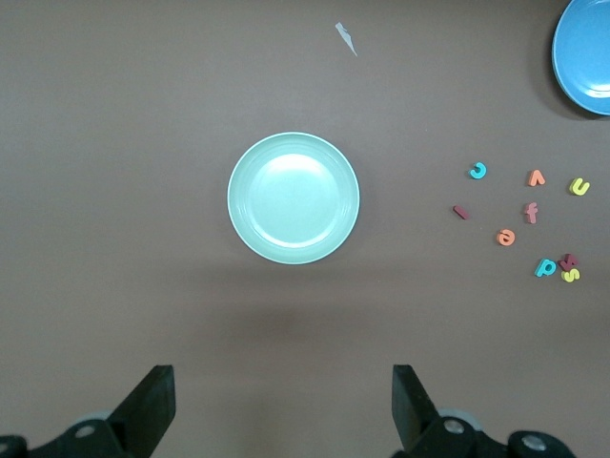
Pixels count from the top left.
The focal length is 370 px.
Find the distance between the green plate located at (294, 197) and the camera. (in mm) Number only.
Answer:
572
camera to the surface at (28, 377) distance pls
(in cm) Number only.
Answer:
60.3
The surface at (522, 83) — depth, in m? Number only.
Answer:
0.564
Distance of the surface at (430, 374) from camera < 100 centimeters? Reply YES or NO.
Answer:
YES
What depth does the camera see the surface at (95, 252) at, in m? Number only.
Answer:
0.579
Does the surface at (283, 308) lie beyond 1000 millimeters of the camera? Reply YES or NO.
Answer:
NO
